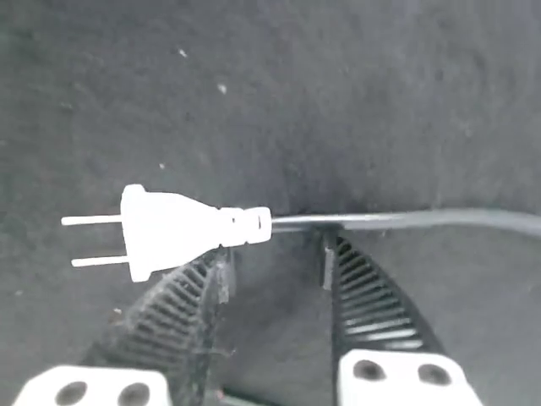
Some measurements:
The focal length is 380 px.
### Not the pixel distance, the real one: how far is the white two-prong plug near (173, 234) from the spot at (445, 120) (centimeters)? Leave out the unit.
8.3

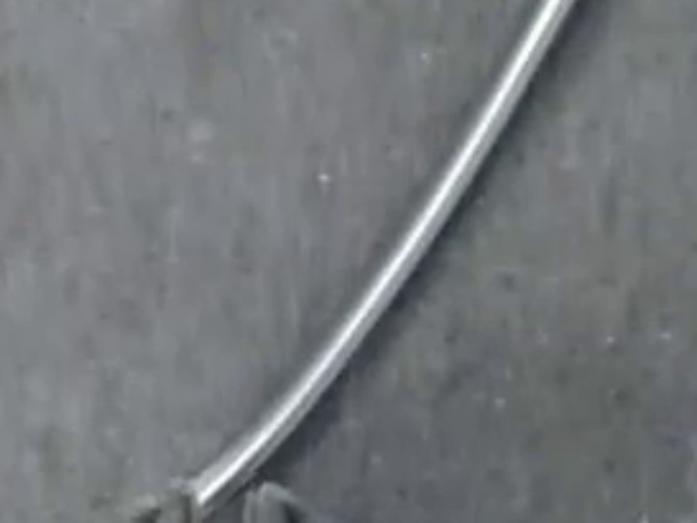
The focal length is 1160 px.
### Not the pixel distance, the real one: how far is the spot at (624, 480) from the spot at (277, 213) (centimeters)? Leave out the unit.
4.7

